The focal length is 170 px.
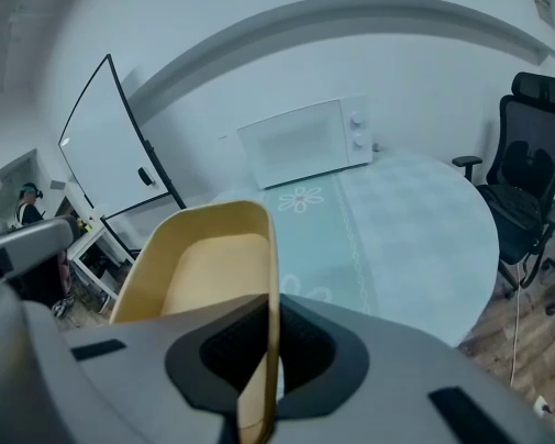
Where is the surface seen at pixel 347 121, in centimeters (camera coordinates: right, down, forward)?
(23.4, -33.3, 47.3)

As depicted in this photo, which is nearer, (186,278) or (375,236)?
(186,278)

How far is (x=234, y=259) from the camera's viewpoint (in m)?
0.152

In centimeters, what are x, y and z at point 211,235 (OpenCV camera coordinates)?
(-6.9, 1.5, 16.7)

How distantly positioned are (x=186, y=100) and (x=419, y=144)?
1427mm

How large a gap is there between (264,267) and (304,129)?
51.1 centimetres

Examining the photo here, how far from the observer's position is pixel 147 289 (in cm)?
13.0

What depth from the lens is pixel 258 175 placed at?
2.013ft

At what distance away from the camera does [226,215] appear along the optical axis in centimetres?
15.7

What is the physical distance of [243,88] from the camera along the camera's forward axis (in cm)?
73.7

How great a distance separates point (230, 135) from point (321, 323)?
106.4 centimetres

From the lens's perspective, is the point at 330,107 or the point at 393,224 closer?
the point at 393,224

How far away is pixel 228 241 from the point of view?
0.536ft

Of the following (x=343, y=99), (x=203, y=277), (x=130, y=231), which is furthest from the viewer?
(x=130, y=231)

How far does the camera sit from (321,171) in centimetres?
59.0

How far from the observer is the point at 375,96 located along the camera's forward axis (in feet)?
2.148

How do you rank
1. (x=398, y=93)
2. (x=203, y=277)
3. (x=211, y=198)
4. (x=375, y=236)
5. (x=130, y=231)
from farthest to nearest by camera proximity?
1. (x=130, y=231)
2. (x=211, y=198)
3. (x=398, y=93)
4. (x=375, y=236)
5. (x=203, y=277)

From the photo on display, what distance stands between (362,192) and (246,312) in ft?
1.532

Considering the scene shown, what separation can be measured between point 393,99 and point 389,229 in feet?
2.712

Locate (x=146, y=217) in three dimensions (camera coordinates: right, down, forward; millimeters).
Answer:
(-1358, -42, 1463)

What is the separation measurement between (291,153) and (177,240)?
50.2 centimetres

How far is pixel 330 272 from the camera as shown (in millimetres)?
289

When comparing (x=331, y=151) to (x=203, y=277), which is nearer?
(x=203, y=277)
